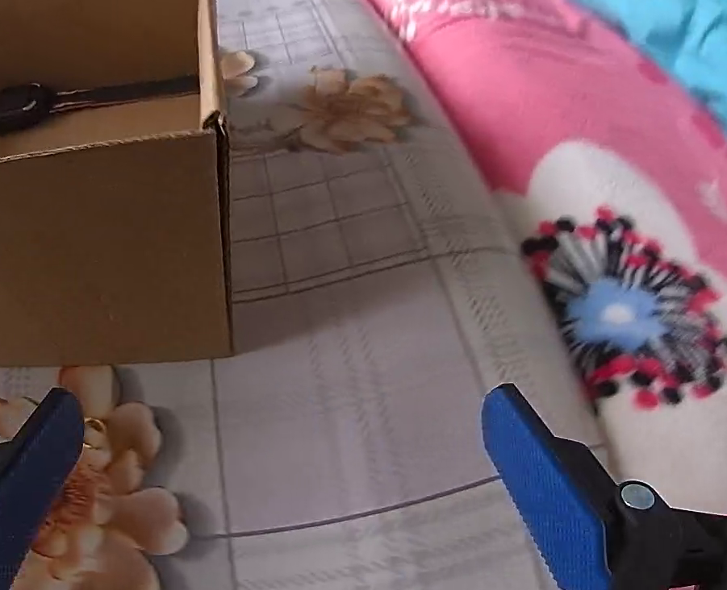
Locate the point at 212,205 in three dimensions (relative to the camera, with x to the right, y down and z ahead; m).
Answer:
(-0.037, -0.022, 0.118)

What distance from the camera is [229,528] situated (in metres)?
0.14

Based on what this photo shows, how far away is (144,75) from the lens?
282mm

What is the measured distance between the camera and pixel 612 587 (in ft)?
0.19

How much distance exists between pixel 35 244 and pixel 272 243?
10.5cm

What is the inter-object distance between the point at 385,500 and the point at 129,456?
0.09m

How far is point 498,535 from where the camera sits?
0.14m

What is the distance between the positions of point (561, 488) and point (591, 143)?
0.738ft

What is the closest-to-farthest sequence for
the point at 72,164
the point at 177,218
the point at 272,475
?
the point at 72,164, the point at 177,218, the point at 272,475

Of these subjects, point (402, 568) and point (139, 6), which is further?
point (139, 6)

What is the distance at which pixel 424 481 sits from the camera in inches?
5.79

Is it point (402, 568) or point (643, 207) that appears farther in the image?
point (643, 207)

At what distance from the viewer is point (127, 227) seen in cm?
11.7

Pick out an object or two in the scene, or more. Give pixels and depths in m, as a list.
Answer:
- watch (14, 108): 0.237 m

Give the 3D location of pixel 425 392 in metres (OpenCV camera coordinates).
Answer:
(0.021, 0.033, 0.165)

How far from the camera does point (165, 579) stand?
12.8cm

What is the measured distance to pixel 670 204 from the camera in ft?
0.78
